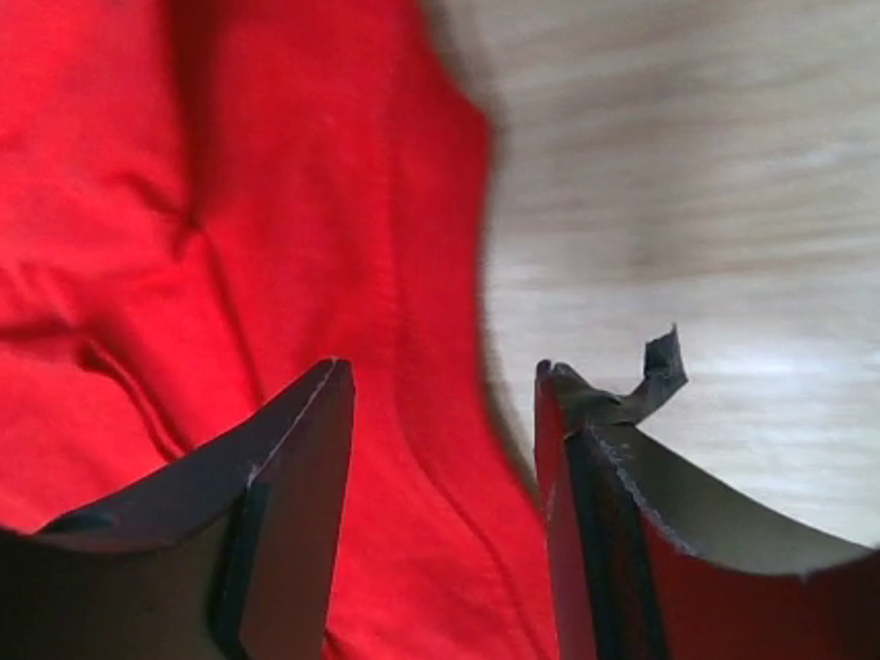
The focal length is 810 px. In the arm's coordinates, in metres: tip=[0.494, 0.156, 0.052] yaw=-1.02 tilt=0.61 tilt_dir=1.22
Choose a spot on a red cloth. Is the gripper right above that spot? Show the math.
Red cloth: pixel (138, 151)
Going straight down, the gripper lands at: (503, 305)
Gap right in the image ≈ -0.076 m
Gap up in the image ≈ 0.031 m
Image right, in the arm's axes = (cos(yaw), sin(yaw)) = (cos(-1.02), sin(-1.02)) = (0.523, -0.852)
Image up, in the arm's axes = (-sin(yaw), cos(yaw)) = (0.852, 0.523)
Move = gap right × image right + gap up × image up = -0.076 × (0.523, -0.852) + 0.031 × (0.852, 0.523) = (-0.013, 0.081) m
New position = tip + move = (0.494, 0.156) + (-0.013, 0.081) = (0.481, 0.237) m
Distance to move = √((-0.013)² + 0.081²) = 0.082 m
Lined up (within 0.02 m)? 0.082 ≥ 0.02, so no
